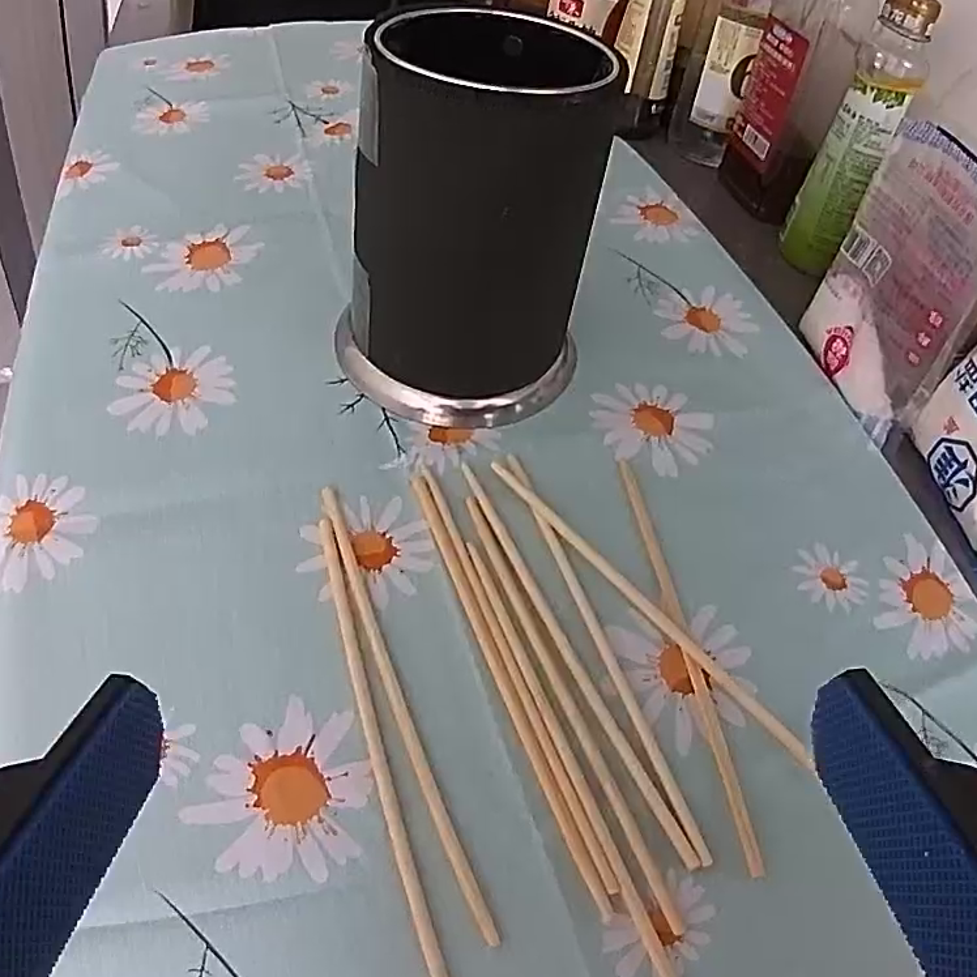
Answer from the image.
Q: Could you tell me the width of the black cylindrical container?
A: 98 mm
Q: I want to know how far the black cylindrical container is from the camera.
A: 273 mm
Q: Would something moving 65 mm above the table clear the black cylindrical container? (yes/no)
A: no
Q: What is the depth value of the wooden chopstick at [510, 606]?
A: 312 mm
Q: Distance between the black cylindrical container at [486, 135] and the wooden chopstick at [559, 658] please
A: 195 mm
